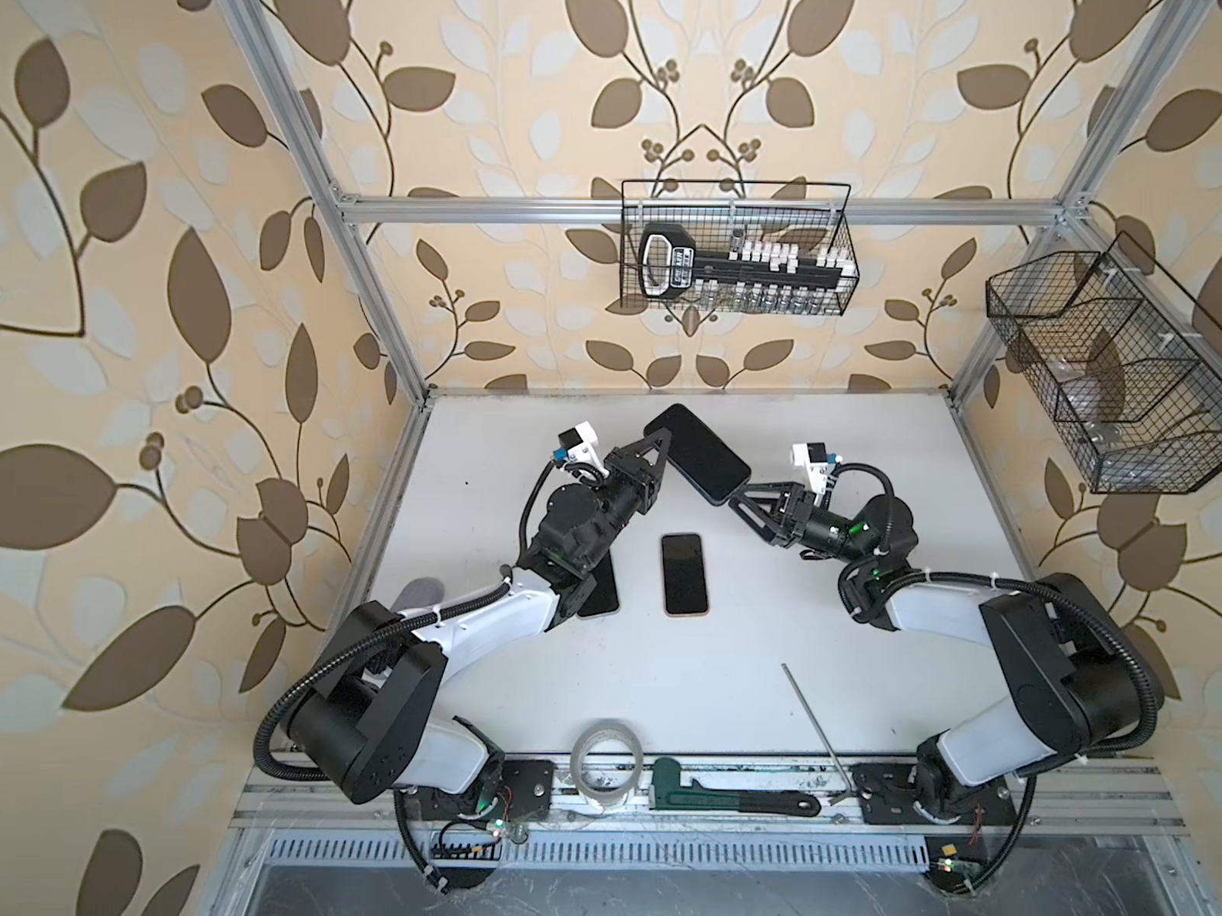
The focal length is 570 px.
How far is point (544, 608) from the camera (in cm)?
60.6
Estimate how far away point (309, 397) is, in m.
0.912
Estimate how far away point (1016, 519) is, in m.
1.080
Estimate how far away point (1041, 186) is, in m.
0.913
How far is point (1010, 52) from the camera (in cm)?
77.6
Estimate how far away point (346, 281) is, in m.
1.013
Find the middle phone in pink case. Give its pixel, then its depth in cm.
(685, 576), 94.7 cm
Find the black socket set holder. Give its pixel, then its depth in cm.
(767, 272), 83.5 cm
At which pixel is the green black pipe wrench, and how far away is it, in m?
(667, 791), 0.740 m
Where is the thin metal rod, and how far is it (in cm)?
(811, 717), 81.2 cm
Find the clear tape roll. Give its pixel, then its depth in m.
(608, 727), 0.774 m
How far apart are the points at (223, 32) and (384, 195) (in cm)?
26.0
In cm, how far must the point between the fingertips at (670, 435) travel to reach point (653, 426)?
2.6
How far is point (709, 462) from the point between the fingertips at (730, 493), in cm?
5.8
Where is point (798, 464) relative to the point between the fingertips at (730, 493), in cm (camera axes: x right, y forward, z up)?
9.4, -0.1, 4.0
